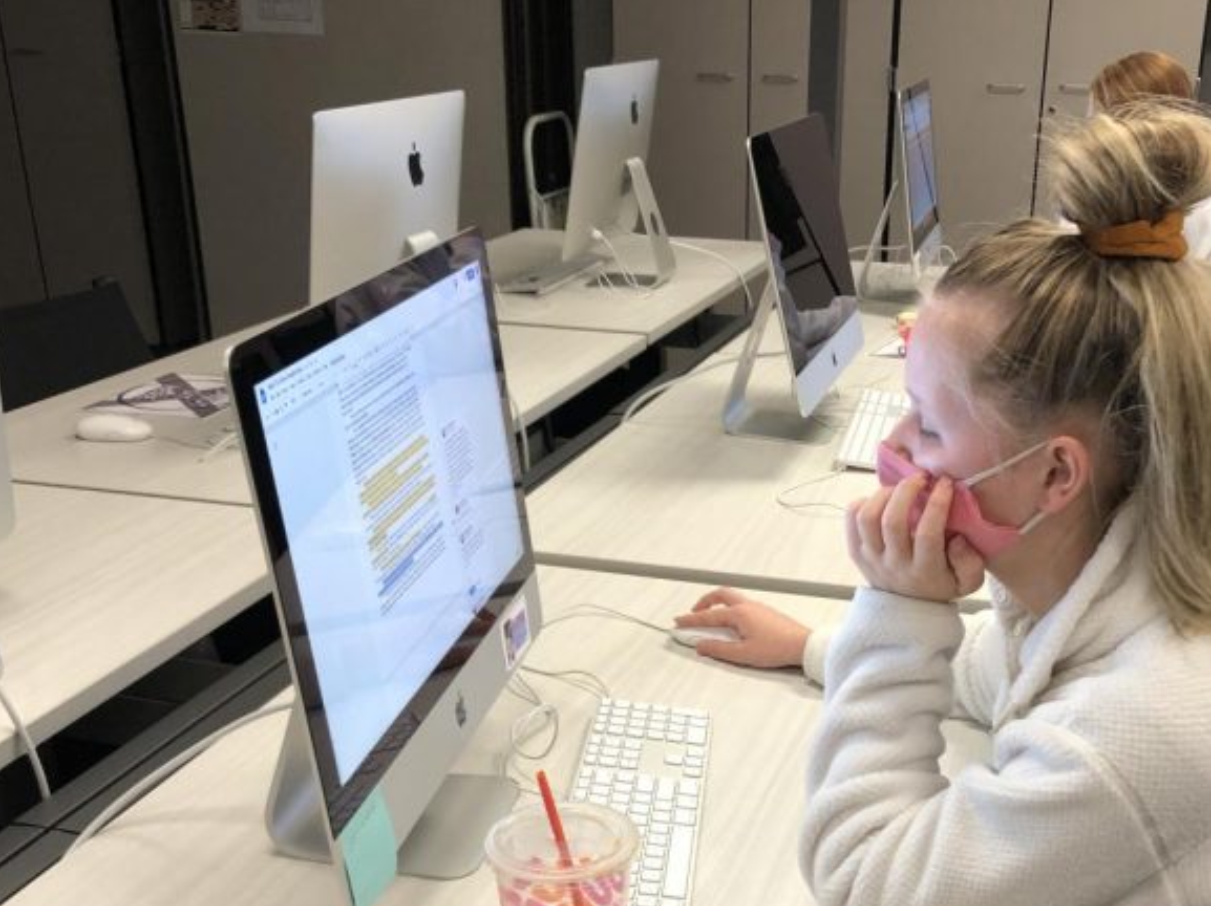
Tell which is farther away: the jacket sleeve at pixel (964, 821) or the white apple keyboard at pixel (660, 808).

It's the white apple keyboard.

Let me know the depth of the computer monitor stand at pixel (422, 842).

Close to 153.9 cm.

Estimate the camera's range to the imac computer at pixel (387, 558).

It's 138.8 cm away.

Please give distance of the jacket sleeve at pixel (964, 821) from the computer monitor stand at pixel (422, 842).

They're about 40.5 cm apart.

